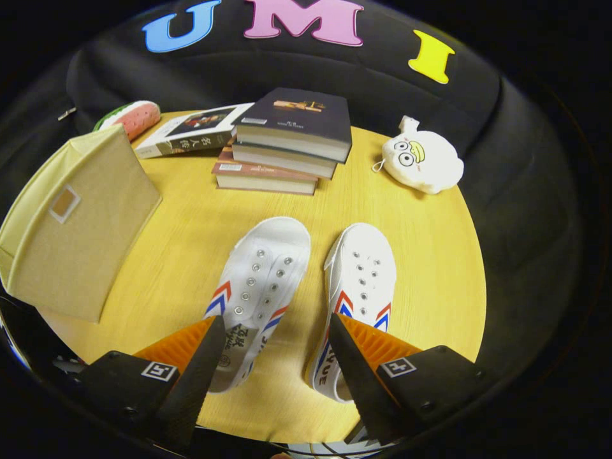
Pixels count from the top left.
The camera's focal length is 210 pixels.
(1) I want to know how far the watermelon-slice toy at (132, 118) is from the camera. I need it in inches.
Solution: ~13.7 inches.
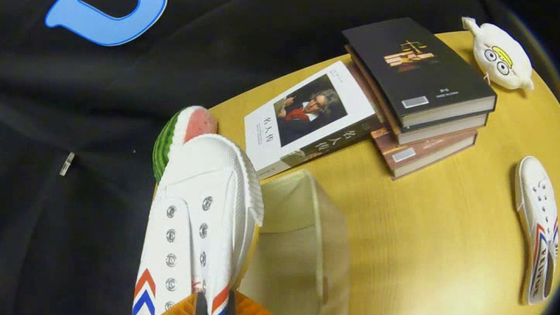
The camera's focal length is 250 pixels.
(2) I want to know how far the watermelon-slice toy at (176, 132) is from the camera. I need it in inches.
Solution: ~21.3 inches.
